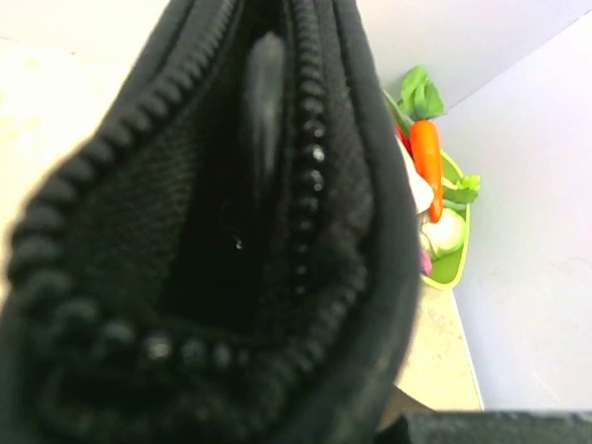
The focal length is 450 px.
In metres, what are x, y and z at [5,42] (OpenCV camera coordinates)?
(-0.344, -0.212, 0.540)

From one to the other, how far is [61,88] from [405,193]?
1.948 feet

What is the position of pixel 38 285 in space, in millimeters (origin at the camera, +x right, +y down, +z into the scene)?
(-31, 8, 54)

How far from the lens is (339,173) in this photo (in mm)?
73

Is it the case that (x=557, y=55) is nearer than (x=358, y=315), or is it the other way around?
(x=358, y=315)

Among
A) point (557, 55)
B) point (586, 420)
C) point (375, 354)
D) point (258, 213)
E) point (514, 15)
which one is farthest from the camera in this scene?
point (557, 55)

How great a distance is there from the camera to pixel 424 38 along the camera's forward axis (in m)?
0.701

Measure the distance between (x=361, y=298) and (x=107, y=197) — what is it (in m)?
0.040

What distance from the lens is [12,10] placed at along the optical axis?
516 millimetres

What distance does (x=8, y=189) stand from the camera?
0.480 metres

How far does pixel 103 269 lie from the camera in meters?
0.062

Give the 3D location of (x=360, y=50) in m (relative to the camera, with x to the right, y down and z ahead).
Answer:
(0.012, -0.032, 0.084)

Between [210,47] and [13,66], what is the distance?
57.2 cm

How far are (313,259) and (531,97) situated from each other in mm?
840

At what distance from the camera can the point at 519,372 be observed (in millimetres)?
758

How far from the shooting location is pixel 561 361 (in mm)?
703

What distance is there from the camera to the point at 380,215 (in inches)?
2.72

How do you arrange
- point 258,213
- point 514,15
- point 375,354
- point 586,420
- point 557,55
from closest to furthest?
1. point 586,420
2. point 375,354
3. point 258,213
4. point 514,15
5. point 557,55

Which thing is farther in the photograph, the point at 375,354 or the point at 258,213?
the point at 258,213

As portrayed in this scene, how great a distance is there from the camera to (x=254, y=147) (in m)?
0.083

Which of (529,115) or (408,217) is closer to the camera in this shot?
(408,217)

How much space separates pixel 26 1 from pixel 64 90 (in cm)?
9.8

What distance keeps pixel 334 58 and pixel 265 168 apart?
24 millimetres
